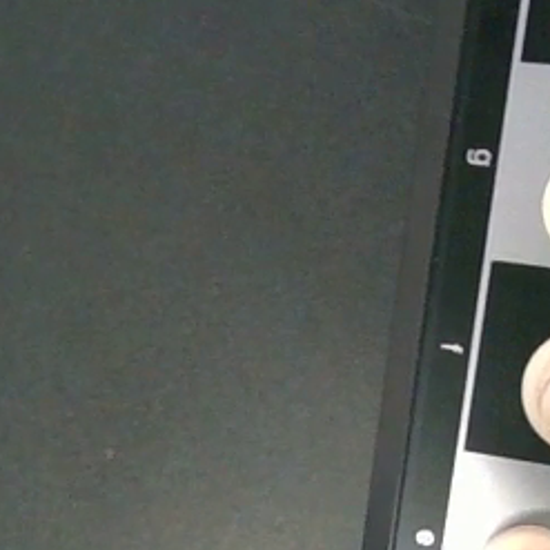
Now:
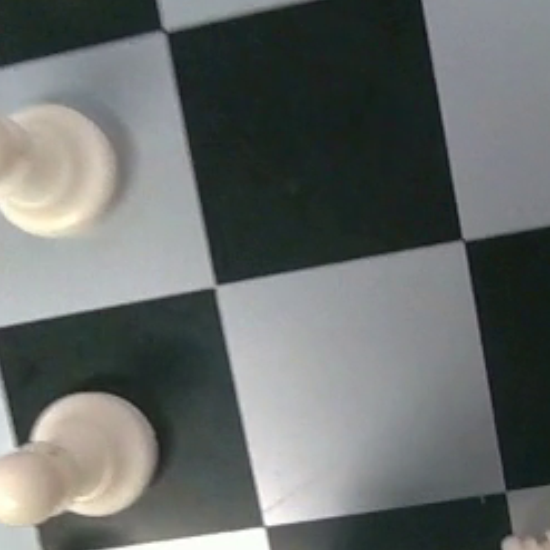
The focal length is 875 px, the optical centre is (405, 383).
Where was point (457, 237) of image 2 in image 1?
out of view
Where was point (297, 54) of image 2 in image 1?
out of view
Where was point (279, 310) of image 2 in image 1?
out of view
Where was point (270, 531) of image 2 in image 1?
out of view
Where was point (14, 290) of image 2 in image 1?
out of view
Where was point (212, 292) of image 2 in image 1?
out of view
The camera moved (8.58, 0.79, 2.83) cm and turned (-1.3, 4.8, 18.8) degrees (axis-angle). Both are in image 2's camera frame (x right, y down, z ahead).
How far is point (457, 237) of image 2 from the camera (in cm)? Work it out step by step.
Same point in image 1: out of view, so can't triangulate
Depth ≈ 10.5 cm
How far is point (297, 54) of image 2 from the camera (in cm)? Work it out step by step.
Same point in image 1: out of view, so can't triangulate
Depth ≈ 10.4 cm
